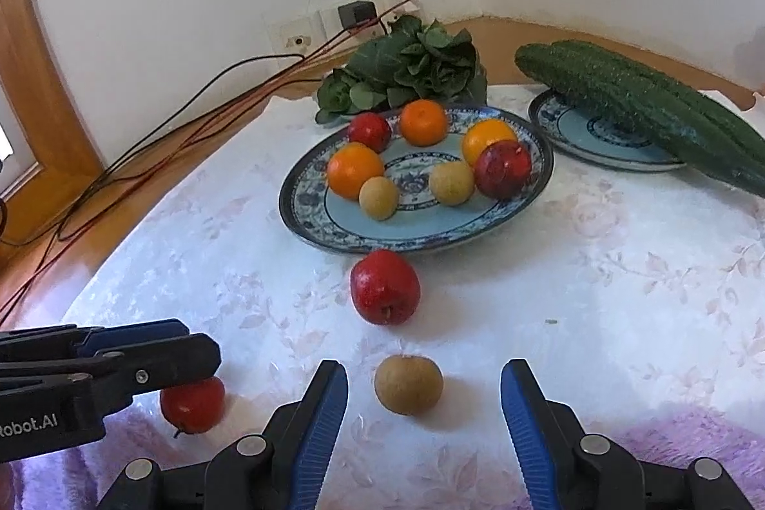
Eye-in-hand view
Vertical direction in the photo, the smaller blue-and-white plate at (580, 137) to the large blue-and-white patterned plate at (310, 220): down.
Sliding the round tan-brown fruit at (409, 385) over to the bright red apple would move it in the image in this vertical direction: up.
The depth of the round tan-brown fruit at (409, 385) relative to the large blue-and-white patterned plate at (310, 220), from the camera's perspective: closer.
the depth move for the smaller blue-and-white plate at (580, 137) to reach the bright red apple, relative to the camera, is closer
Horizontally in the image, the bright red apple is, relative to the smaller blue-and-white plate at (580, 137), to the left.
If the large blue-and-white patterned plate at (310, 220) were picked up and set down at the smaller blue-and-white plate at (580, 137), it would have traveled across the image to the right.
